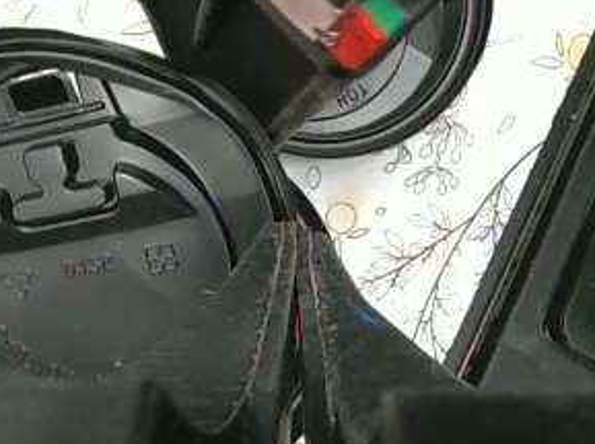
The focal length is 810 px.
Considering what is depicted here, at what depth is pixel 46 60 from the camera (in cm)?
14.8

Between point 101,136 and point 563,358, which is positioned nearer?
point 101,136

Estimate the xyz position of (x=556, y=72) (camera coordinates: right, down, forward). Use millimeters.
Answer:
(80, -46, 246)

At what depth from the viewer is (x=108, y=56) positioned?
0.484ft

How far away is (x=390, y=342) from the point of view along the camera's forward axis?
93 millimetres

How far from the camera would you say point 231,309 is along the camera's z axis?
103 mm

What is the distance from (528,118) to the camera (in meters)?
0.243

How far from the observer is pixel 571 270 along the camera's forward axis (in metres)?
0.241

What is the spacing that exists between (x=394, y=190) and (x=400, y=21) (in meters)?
0.147

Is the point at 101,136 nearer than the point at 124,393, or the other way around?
the point at 124,393

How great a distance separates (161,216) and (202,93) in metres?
0.025

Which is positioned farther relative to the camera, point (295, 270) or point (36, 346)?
point (36, 346)

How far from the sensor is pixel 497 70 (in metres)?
0.243

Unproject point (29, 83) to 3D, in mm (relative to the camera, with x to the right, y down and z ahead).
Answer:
(-50, -26, 151)

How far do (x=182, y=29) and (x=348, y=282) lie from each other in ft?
0.195

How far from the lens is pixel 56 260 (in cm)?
15.9

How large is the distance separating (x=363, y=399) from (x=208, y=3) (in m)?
0.076
